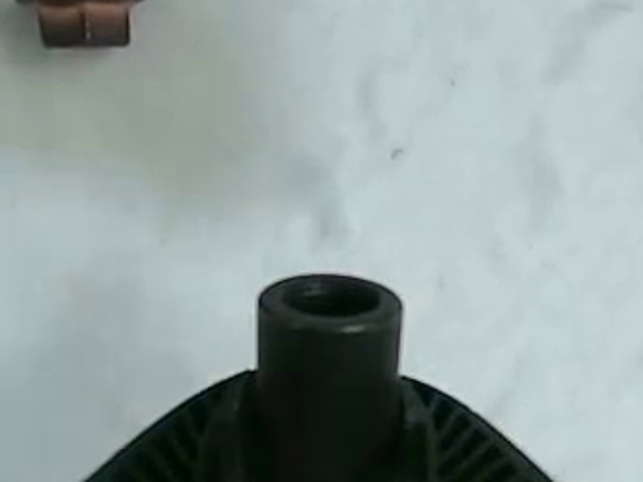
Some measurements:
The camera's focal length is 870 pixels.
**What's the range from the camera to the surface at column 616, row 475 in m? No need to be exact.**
The range from the camera to the surface at column 616, row 475 is 0.18 meters.

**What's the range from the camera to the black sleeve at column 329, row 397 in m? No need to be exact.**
The range from the camera to the black sleeve at column 329, row 397 is 0.11 meters.

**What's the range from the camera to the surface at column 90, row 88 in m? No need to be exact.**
The range from the camera to the surface at column 90, row 88 is 0.16 meters.

